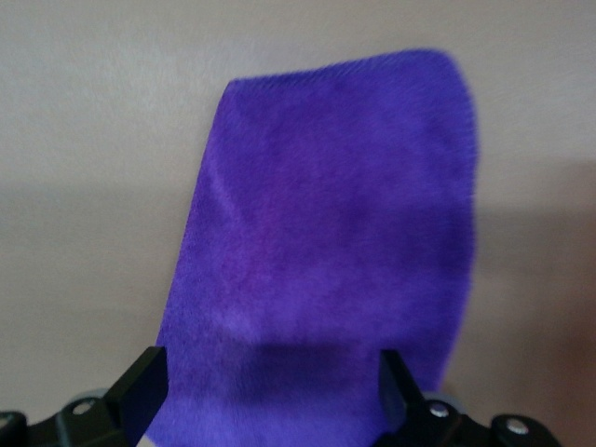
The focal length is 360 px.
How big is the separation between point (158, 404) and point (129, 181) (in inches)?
4.27

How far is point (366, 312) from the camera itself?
0.600 ft

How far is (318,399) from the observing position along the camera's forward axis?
188 millimetres

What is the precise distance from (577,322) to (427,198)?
101 mm

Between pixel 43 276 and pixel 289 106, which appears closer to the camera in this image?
pixel 289 106

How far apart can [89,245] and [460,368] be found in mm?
209

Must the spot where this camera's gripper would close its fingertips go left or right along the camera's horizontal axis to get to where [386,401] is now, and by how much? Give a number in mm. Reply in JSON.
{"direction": "right", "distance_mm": 43}

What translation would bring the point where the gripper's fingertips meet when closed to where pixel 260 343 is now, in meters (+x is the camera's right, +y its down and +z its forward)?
(-0.010, 0.002, 0.023)

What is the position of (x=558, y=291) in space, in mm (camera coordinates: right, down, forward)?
(129, 34, 179)

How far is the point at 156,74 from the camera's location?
174 mm

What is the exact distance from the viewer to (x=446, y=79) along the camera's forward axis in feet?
0.539

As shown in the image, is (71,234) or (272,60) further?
(71,234)

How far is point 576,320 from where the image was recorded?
0.592 feet

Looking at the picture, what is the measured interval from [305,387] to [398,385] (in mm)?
81

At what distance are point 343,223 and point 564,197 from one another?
106mm

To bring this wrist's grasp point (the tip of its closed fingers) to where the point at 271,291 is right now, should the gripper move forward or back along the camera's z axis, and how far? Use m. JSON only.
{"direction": "forward", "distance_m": 0.021}

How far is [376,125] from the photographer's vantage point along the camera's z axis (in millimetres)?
169

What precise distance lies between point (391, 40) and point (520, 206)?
3.92 inches

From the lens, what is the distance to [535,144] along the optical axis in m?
0.167

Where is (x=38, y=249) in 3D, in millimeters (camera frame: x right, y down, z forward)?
(-144, 13, 196)

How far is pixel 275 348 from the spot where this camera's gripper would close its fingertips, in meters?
0.023

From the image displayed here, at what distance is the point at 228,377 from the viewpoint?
188 mm

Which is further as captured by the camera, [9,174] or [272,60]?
[9,174]

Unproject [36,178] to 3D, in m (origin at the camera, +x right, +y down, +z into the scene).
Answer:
(-0.139, -0.025, 0.189)

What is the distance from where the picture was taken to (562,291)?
178 millimetres
